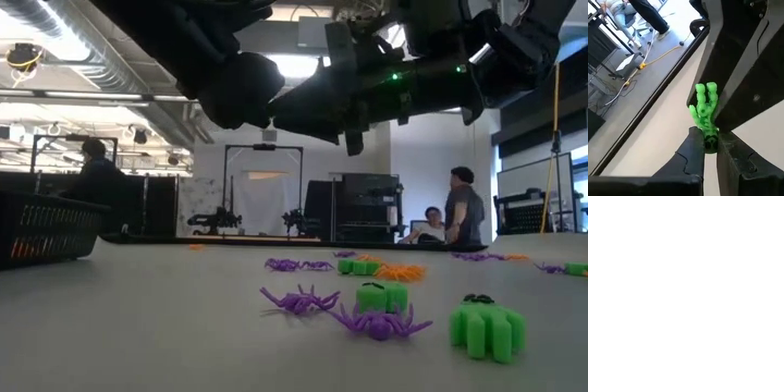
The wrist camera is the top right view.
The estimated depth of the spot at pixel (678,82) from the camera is 487 millimeters.
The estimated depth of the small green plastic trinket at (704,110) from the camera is 106 millimeters.
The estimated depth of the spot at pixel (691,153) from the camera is 74 millimeters.
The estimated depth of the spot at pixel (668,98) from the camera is 468 millimeters.
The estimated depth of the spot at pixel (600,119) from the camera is 2682 millimeters.
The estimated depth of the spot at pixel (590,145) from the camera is 2517 millimeters.
